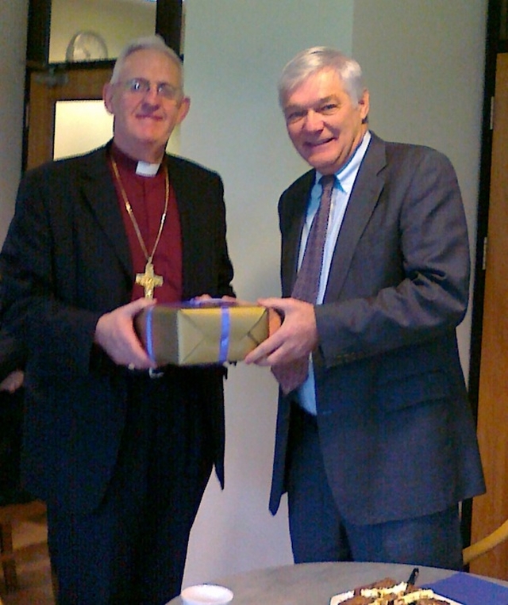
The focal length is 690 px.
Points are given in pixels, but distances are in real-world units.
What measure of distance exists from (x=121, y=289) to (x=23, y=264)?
22 cm

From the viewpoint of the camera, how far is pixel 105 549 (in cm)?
153

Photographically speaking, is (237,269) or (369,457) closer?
(369,457)

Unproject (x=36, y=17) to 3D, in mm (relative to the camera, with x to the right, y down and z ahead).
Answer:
(-1226, -1608, 3877)

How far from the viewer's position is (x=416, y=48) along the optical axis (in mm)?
2301

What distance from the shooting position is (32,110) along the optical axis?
389cm

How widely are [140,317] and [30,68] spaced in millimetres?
3104

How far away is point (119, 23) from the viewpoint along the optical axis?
365cm

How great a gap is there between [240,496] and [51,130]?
2477 millimetres

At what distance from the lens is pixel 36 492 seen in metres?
1.55

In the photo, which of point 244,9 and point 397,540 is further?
point 244,9

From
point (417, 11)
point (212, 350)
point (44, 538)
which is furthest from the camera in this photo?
point (44, 538)

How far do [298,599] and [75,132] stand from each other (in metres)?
3.35

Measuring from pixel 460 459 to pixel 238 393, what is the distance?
3.52 ft

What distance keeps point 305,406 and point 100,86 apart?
107 inches

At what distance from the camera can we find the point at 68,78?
3779mm

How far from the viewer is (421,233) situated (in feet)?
4.45

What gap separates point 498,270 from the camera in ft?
8.15

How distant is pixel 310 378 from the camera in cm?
147

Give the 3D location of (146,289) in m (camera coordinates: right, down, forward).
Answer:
(-0.24, -0.03, 1.53)

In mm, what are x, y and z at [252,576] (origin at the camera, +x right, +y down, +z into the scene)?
(-3, 443, 1113)

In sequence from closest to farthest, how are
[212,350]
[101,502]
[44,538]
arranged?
[212,350] < [101,502] < [44,538]

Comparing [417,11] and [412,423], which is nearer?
[412,423]
